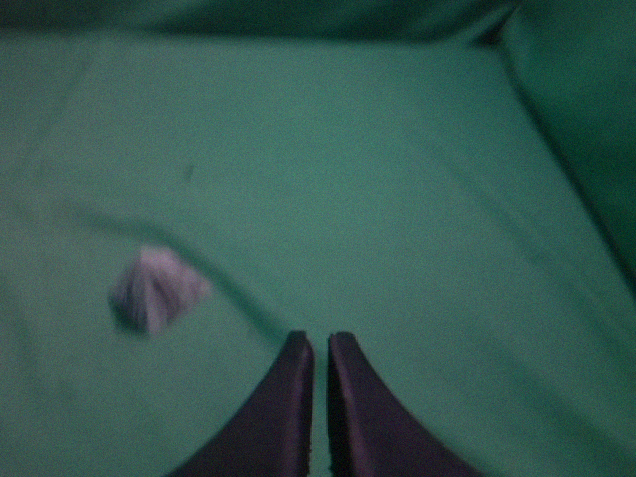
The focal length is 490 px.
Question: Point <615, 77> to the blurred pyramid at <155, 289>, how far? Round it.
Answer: 16 in

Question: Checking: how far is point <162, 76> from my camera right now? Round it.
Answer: 25 in

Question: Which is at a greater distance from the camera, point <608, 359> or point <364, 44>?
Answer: point <364, 44>

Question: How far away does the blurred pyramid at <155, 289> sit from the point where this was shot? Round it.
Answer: 15 in

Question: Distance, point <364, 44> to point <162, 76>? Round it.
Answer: 11 in

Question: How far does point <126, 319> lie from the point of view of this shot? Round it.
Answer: 15 in

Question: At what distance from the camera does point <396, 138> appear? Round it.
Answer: 21 in

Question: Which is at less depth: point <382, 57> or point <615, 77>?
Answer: point <615, 77>

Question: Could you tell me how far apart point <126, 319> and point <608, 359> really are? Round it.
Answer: 15 in

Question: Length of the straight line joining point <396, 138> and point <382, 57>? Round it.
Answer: 7 in

